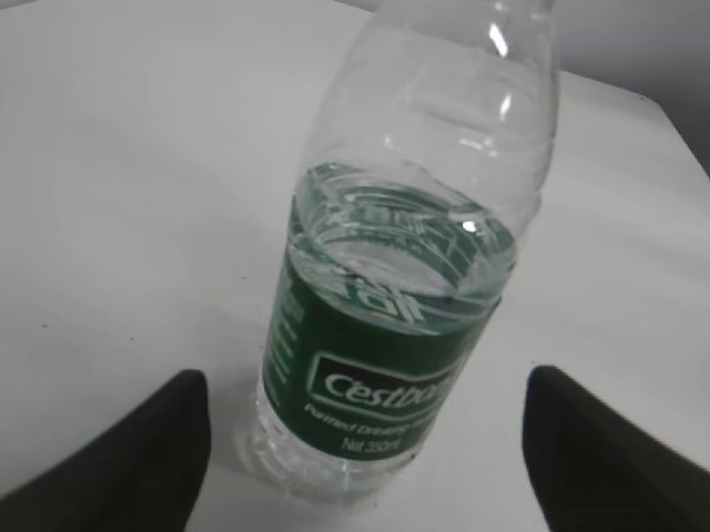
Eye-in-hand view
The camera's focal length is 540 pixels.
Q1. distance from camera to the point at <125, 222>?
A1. Somewhere near 10.5 inches.

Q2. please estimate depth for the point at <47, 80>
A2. The depth is 14.1 inches.

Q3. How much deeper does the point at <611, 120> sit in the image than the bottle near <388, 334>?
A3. Roughly 16.6 inches farther from the camera.

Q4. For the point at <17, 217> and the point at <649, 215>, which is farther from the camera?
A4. Farther: the point at <649, 215>

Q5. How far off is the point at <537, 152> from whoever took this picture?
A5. Roughly 17.4 inches.

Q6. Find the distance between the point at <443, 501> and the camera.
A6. Its depth is about 7.5 inches.

